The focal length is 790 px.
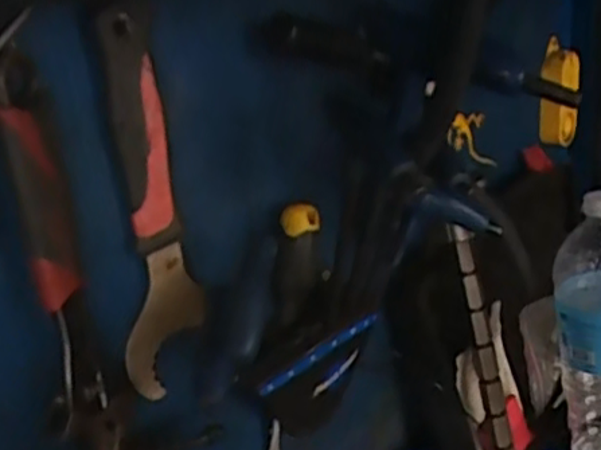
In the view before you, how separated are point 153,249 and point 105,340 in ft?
0.20

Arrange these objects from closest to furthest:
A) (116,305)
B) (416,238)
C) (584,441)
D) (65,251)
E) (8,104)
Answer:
(8,104)
(65,251)
(116,305)
(416,238)
(584,441)

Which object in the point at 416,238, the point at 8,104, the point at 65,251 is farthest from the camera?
the point at 416,238

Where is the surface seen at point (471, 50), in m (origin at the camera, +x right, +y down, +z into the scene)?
(0.097, -0.100, 0.443)

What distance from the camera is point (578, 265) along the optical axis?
656 mm

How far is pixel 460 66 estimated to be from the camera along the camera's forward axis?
47.1 cm

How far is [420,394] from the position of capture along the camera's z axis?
0.71 metres

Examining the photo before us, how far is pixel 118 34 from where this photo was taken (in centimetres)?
44.7

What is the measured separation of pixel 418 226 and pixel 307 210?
9.6 centimetres

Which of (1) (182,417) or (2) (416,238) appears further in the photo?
(2) (416,238)

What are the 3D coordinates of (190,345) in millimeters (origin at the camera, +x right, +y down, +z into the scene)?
(-73, 81, 536)

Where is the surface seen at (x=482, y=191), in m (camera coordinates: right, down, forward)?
(0.145, -0.027, 0.620)

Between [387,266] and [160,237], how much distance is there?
0.21 meters

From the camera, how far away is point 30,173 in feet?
1.33

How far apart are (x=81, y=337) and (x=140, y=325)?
0.06m

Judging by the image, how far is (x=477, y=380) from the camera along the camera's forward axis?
2.306 feet

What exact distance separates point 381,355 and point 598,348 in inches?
7.34

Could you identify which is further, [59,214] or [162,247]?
[162,247]

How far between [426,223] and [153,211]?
21.6cm

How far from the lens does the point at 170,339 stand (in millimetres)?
529

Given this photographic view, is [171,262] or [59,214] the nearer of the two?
[59,214]

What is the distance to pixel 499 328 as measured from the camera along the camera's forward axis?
0.77m

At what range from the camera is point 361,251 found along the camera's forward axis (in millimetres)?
600
